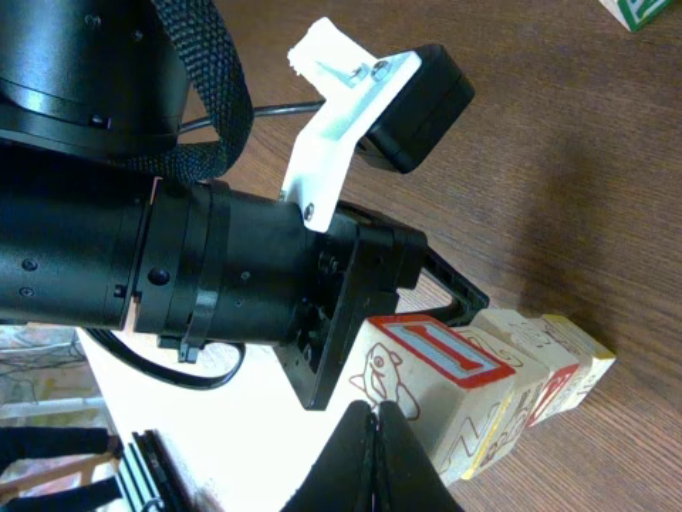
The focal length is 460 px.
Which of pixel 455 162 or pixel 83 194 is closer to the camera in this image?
pixel 83 194

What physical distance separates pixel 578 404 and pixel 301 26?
37.0cm

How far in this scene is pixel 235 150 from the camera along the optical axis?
0.14 meters

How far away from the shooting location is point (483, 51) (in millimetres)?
272

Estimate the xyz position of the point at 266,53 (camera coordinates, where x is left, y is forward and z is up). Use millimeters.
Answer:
(71, 446, 194)

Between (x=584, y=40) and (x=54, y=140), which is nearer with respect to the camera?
(x=54, y=140)

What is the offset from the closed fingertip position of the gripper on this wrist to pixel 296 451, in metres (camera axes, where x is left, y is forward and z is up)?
(0.039, 0.245, -0.108)

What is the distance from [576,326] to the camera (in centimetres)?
21.3

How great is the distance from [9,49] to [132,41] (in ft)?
0.09

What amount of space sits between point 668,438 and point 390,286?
13.9cm

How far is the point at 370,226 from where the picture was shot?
0.479 feet

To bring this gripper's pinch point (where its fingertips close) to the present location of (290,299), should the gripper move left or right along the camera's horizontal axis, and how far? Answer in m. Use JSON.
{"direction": "left", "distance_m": 0.024}

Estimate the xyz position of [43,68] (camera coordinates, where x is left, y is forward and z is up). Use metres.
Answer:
(0.071, 0.115, 0.045)

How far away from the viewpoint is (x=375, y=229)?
14.6 centimetres

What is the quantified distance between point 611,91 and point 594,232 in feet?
0.23

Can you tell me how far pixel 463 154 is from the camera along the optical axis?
10.71 inches

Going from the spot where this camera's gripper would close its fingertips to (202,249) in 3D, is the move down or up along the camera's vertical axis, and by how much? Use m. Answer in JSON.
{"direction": "up", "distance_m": 0.037}

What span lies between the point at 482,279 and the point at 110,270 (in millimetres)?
185

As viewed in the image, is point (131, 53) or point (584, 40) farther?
point (584, 40)

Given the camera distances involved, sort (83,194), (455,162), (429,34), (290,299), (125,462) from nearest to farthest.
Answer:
1. (83,194)
2. (290,299)
3. (455,162)
4. (429,34)
5. (125,462)

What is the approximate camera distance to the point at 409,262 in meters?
0.16

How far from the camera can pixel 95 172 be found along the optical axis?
14.0 centimetres

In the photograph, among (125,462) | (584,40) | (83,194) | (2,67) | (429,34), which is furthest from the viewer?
(125,462)

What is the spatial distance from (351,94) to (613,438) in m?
0.18

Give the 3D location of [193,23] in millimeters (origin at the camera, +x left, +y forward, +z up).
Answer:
(37, 120, 59)

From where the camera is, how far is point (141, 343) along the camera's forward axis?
0.55m

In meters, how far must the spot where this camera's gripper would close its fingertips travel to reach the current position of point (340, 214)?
0.08
